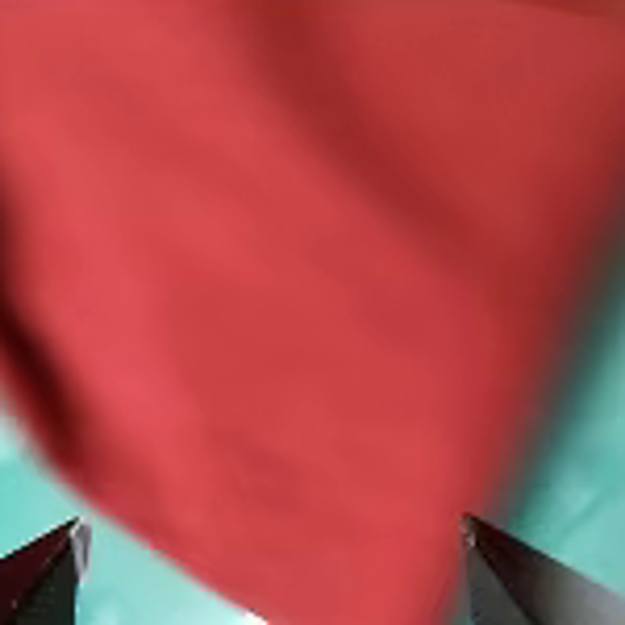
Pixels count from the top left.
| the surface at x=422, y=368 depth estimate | 28.3 cm |
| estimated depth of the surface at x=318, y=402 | 30.5 cm |
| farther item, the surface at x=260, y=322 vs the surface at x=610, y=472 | the surface at x=260, y=322 |
